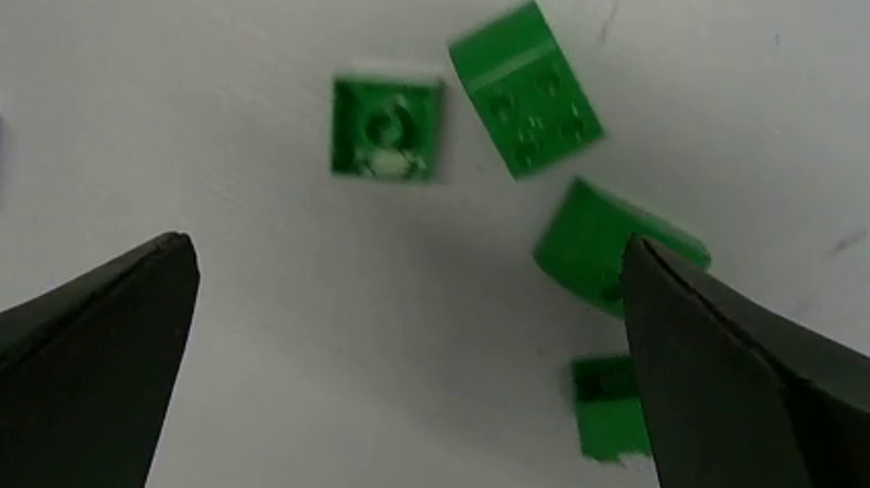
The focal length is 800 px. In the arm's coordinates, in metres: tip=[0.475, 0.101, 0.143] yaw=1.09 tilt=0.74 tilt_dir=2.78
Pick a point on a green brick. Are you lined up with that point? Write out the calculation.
Green brick: pixel (384, 119)
Going straight down, the gripper lands at: (463, 155)
Gap right in the picture ≈ -0.023 m
Gap up in the picture ≈ 0.013 m
Picture right, in the arm's axes = (cos(yaw), sin(yaw)) = (cos(1.09), sin(1.09)) = (0.462, 0.887)
Picture up, in the arm's axes = (-sin(yaw), cos(yaw)) = (-0.887, 0.462)
Move = gap right * picture right + gap up * picture up = -0.023 * (0.462, 0.887) + 0.013 * (-0.887, 0.462) = (-0.022, -0.014) m
Target = tip + move = (0.475, 0.101) + (-0.022, -0.014) = (0.453, 0.087) m
Length of the move = sqrt((-0.022)^2 + (-0.014)^2) = 0.026 m
Lined up (within 0.02 m)? 0.026 >= 0.02, so no
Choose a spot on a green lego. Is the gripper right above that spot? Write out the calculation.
Green lego: pixel (515, 74)
Going straight down, the gripper lands at: (463, 155)
Gap right in the picture ≈ 0.018 m
Gap up in the picture ≈ 0.028 m
Picture right, in the arm's axes = (cos(yaw), sin(yaw)) = (cos(1.09), sin(1.09)) = (0.462, 0.887)
Picture up, in the arm's axes = (-sin(yaw), cos(yaw)) = (-0.887, 0.462)
Move = gap right * picture right + gap up * picture up = 0.018 * (0.462, 0.887) + 0.028 * (-0.887, 0.462) = (-0.017, 0.029) m
Target = tip + move = (0.475, 0.101) + (-0.017, 0.029) = (0.458, 0.130) m
Length of the move = sqrt((-0.017)^2 + 0.029^2) = 0.034 m
Lined up (within 0.02 m)? 0.034 >= 0.02, so no
